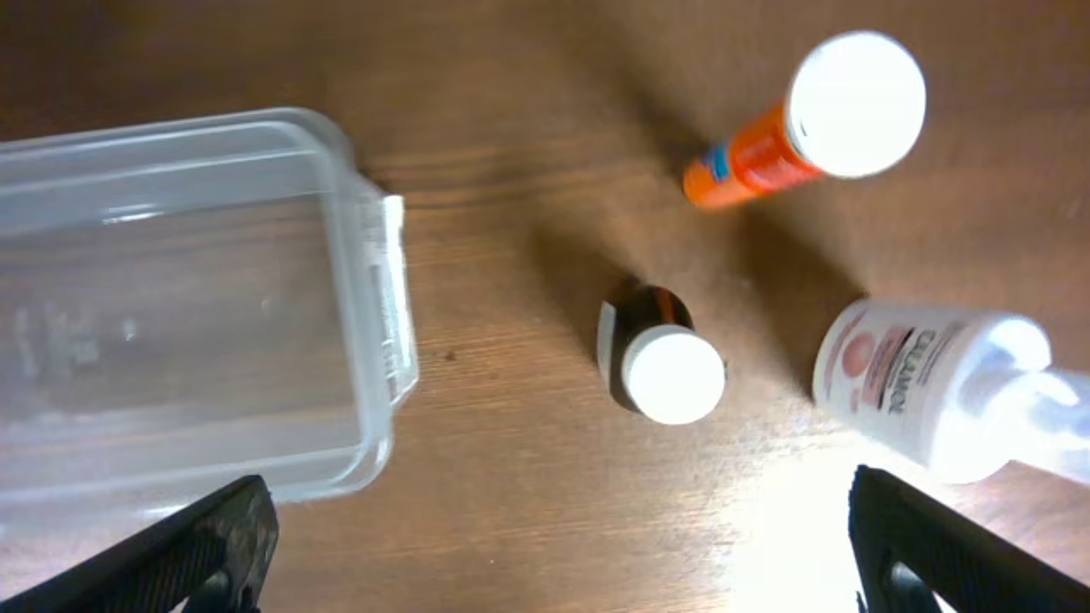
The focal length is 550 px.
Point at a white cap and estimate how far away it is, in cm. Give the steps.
Pixel: (671, 366)
Edges: (635, 338), (709, 411)
Span in the image = √((709 - 635)² + (411 - 338)²) = 104 px
Real span ≈ 3.2 cm
Distance = focal length × real span / span in the image = 550 × 3.2 / 104 = 16.9 cm
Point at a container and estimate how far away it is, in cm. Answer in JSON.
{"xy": [210, 348], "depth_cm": 28.8}
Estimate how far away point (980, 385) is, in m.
0.179
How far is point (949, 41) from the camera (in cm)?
26.6
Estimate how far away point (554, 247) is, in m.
0.278
